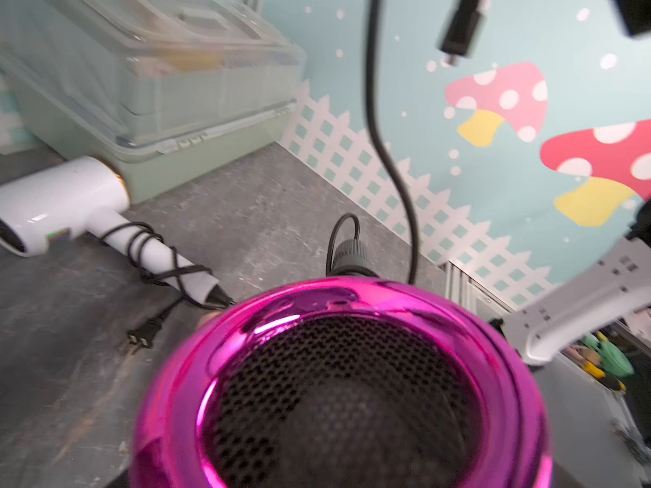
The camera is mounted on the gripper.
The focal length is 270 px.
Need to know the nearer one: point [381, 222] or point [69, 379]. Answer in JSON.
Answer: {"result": "point [69, 379]"}
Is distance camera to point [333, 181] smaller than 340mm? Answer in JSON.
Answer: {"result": false}
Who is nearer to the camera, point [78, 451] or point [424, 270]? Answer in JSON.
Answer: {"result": "point [78, 451]"}
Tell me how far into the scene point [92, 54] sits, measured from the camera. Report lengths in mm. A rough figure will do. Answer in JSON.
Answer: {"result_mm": 298}
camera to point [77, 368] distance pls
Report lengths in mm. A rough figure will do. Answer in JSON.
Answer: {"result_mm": 294}
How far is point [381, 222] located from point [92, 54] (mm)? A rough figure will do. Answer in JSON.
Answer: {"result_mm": 629}
